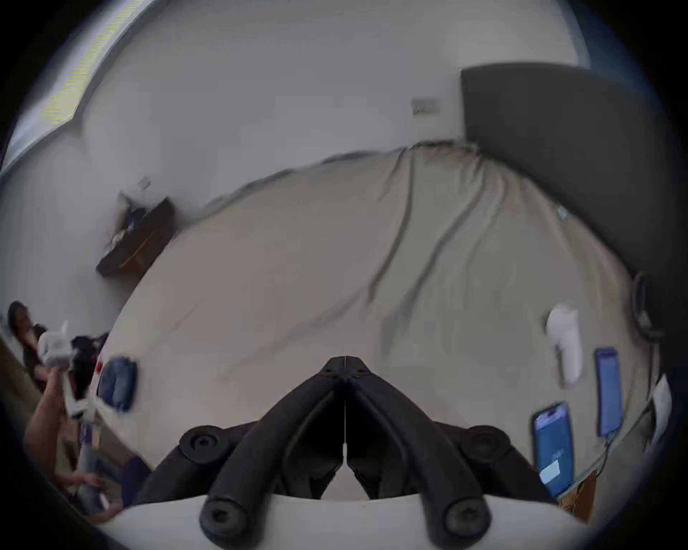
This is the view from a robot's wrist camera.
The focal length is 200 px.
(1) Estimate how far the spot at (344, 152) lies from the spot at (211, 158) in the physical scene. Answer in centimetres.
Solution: roughly 92.0 centimetres
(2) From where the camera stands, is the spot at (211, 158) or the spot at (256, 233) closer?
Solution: That would be the spot at (256, 233).
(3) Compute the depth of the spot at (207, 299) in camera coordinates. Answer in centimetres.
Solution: 45.5 centimetres from the camera.
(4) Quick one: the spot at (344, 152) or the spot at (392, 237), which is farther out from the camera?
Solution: I think the spot at (344, 152).
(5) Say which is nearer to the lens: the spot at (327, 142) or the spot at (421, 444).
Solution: The spot at (421, 444) is closest.
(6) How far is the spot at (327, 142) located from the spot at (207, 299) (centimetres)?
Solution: Around 108.7 centimetres, point to point.
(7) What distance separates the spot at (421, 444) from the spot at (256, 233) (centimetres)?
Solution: Just about 69.5 centimetres.
